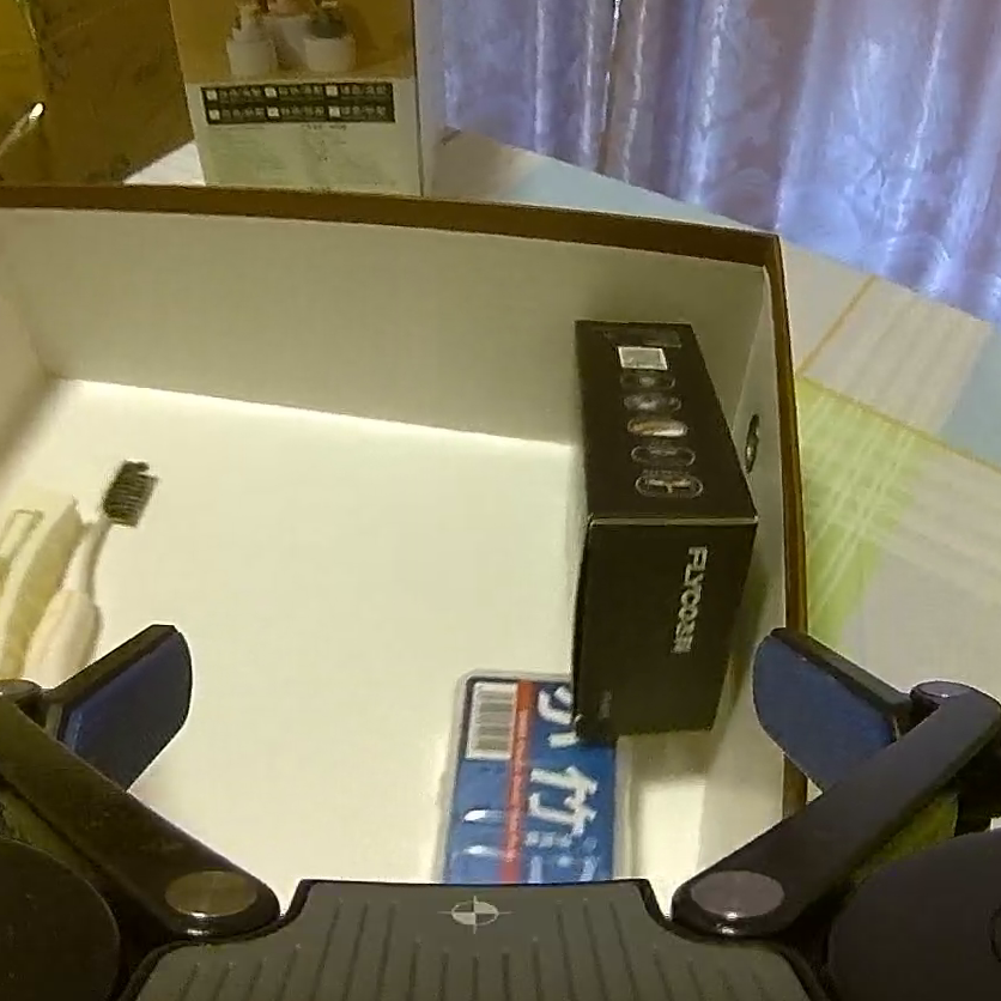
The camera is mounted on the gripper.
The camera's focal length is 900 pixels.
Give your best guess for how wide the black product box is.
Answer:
4.3 centimetres
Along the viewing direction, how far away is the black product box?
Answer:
22.8 centimetres
